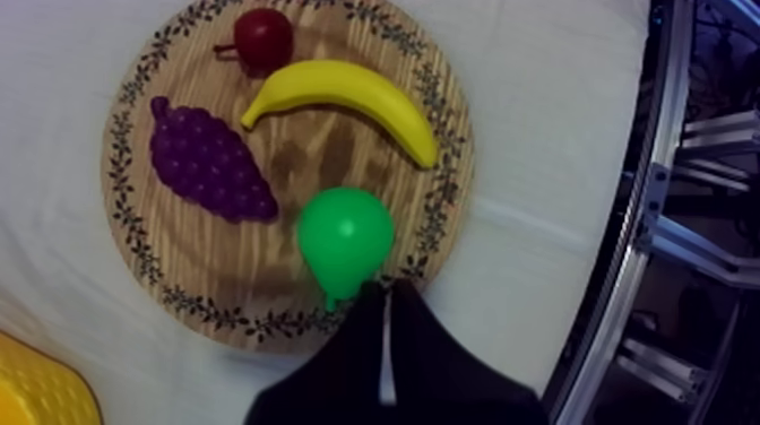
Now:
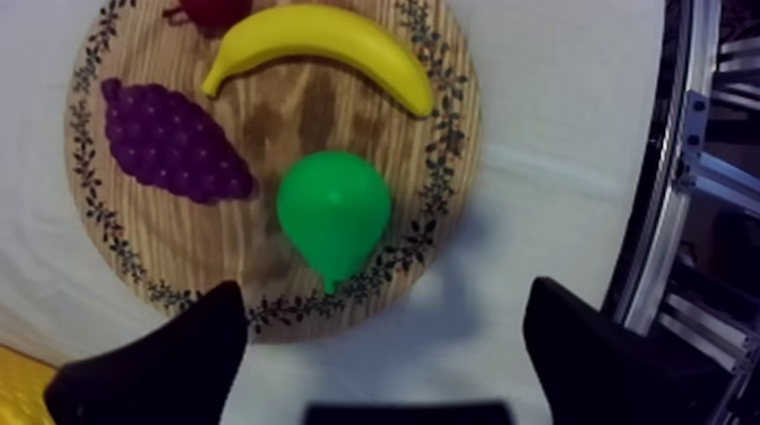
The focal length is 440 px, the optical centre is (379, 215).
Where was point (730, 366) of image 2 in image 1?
[677, 395]
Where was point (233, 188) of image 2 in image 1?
[261, 209]
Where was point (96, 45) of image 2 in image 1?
[147, 65]
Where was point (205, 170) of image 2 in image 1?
[239, 190]
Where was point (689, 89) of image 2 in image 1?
[653, 162]
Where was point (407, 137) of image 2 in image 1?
[411, 184]
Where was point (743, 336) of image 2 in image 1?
[689, 369]
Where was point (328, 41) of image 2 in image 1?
[356, 96]
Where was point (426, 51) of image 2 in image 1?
[434, 113]
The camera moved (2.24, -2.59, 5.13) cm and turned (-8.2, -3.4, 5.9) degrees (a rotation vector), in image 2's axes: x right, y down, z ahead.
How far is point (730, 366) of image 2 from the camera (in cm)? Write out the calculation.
Match in image 1: (677, 395)
Lens distortion: too large to triangulate
Depth: about 21.8 cm
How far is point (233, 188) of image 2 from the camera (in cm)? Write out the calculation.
Match in image 1: (261, 209)
Lens distortion: small
Without the rotation = (261, 209) rotated by (8.2, 3.4, -5.9) degrees = (284, 157)
Parallax in x = 284 - 233 = 51 px
Pixels from centre = 284 - 379 = -95 px
Depth = (focal length * move right - pixels from centre * move ahead) / parallax = (440 * 2.24 - (-95) * 5.13) / 51 = (985.6 - (-487.35)) / 51 = 1472.95 / 51 = 28.9 cm
